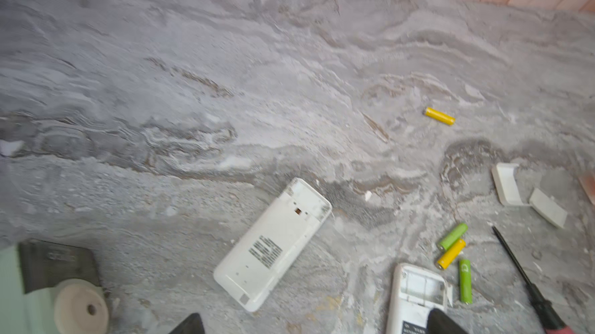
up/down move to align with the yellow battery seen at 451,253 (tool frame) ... Down: 0.079 metres.
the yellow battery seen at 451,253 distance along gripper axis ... 0.133 metres.
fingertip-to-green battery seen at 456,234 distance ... 0.232 metres.
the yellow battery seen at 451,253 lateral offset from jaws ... Right: 0.156 metres.
